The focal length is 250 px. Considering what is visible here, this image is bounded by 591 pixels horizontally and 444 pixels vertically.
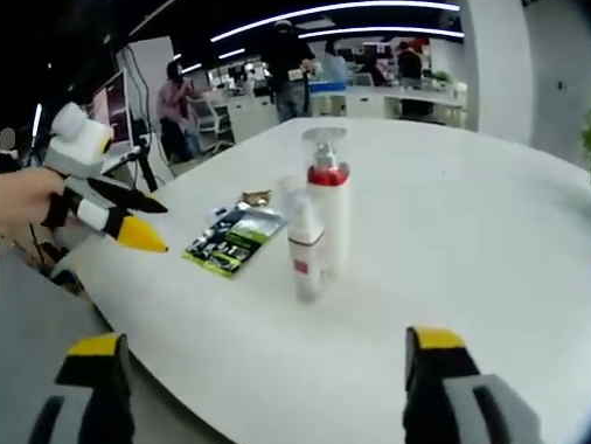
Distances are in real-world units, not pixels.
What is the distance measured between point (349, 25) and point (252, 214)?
19.959ft

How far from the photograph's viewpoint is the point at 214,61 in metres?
4.213

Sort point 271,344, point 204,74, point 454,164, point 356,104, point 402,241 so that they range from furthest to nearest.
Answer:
point 204,74 → point 356,104 → point 454,164 → point 402,241 → point 271,344

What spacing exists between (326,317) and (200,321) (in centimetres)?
14.2

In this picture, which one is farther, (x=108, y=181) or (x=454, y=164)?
(x=454, y=164)

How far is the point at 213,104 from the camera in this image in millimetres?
3021

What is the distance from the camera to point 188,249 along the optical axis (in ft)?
1.191

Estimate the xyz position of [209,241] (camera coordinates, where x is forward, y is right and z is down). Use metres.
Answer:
(0.375, -0.137, 0.031)

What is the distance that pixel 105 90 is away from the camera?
1.724 ft

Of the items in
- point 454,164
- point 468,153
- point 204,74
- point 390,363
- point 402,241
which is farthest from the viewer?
point 204,74

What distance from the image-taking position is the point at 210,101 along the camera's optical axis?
3.026 m

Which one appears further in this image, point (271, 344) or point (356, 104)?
point (356, 104)

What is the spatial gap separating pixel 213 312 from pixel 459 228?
376 millimetres

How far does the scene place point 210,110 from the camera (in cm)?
301.9

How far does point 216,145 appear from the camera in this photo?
336.1 centimetres

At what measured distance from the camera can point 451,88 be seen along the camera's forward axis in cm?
355.4

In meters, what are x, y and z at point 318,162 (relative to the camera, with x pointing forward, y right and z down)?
(0.228, 0.022, -0.056)

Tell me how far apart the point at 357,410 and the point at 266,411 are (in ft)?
0.252

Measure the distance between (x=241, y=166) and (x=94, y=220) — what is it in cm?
51.3

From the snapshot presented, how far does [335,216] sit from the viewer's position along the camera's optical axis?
24.5 cm

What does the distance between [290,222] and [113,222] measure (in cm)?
16.7

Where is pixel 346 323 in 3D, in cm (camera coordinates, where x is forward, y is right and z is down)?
(23.3, 5.4, 10.3)

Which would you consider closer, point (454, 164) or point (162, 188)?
point (454, 164)
